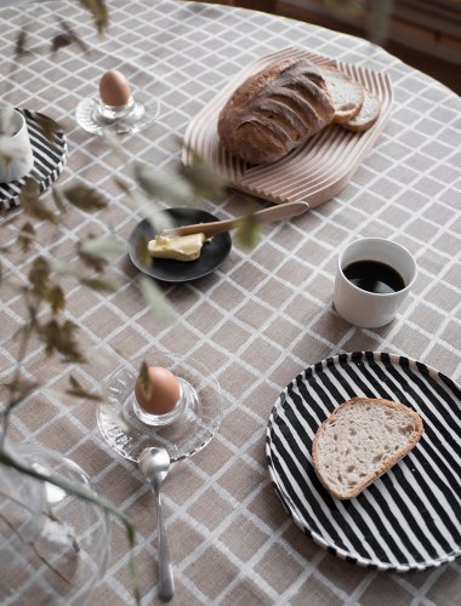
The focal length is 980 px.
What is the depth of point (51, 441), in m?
0.964
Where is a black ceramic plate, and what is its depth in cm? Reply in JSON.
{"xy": [182, 267], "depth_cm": 111.0}
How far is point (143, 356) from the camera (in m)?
1.027
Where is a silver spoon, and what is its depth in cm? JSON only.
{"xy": [155, 478], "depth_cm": 90.9}
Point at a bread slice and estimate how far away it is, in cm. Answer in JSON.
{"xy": [363, 444], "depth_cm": 93.6}
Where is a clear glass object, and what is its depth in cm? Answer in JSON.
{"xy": [161, 427], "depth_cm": 96.1}
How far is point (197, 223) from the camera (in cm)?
115.3
